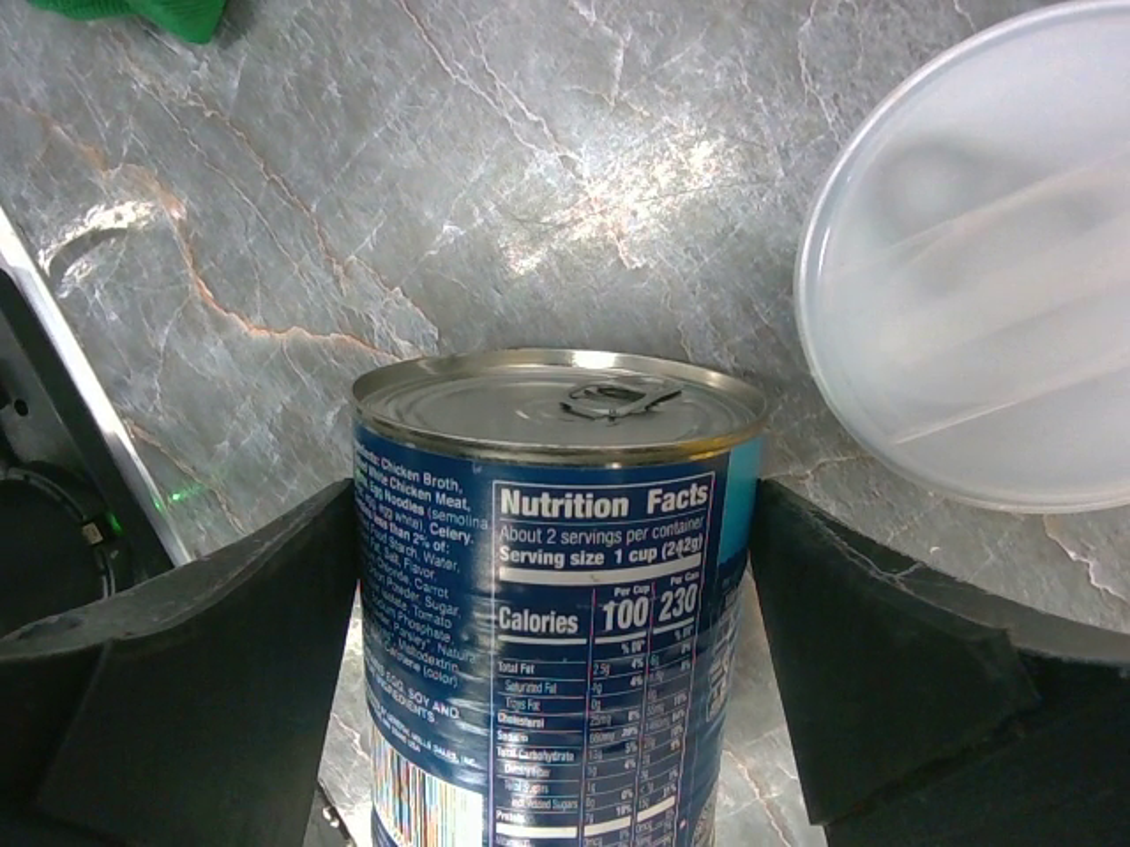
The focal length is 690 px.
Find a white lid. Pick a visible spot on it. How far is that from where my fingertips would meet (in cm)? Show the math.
Where the fingertips would meet: pixel (556, 503), depth ≈ 14.9 cm
White lid: pixel (963, 263), depth ≈ 9.4 cm
Forward = object depth − fingertip depth = 9.4 − 14.9 = -5.5 cm
Right of the fingertips ≈ 5.7 cm
Down from the fingertips ≈ -3.9 cm
Distance = √(forward² + right² + down²) = √((-5.5)² + 5.7² + (-3.9)²) = 8.8 cm
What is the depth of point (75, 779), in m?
0.062
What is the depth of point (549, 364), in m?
0.185
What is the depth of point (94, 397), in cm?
24.2
